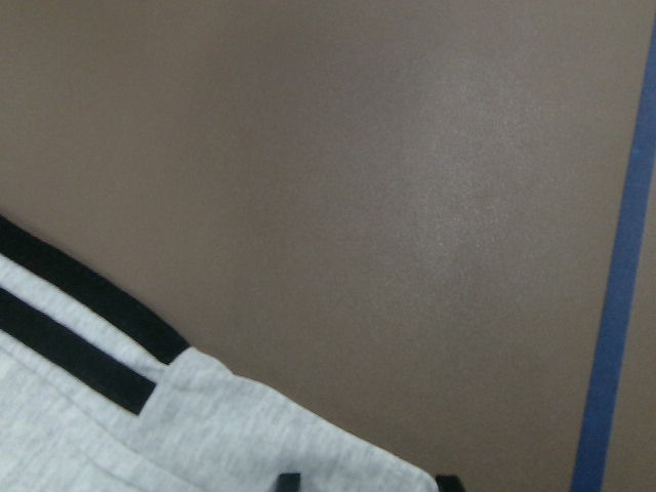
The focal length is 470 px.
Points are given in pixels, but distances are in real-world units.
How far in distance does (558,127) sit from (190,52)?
0.156 m

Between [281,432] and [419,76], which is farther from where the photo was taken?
[419,76]

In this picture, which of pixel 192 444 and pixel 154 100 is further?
pixel 154 100

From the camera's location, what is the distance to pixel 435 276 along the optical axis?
0.577 feet

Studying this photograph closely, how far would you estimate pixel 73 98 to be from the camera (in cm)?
18.9

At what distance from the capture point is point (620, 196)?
0.188 meters

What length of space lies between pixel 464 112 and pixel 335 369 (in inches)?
4.56

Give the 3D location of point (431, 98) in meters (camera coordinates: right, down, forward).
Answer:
(0.042, -0.060, 0.196)

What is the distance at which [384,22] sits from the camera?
206mm

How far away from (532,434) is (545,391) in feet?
0.051

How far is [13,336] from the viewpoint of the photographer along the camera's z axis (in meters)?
0.161

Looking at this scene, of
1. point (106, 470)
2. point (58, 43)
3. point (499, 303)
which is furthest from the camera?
point (58, 43)

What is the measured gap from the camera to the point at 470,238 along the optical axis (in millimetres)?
181

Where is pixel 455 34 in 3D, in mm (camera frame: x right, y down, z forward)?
(55, -91, 206)

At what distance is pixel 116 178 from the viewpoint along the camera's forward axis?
181 millimetres

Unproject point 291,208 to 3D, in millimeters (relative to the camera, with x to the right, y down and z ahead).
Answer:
(-14, -14, 181)

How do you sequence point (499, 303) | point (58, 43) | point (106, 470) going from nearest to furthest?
point (106, 470) < point (499, 303) < point (58, 43)

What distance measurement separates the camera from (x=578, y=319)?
174mm

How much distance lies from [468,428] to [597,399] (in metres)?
0.048

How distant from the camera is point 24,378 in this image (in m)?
0.157

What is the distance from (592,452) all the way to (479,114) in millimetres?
132

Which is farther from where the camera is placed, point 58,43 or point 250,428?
point 58,43

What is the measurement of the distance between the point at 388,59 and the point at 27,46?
150 mm
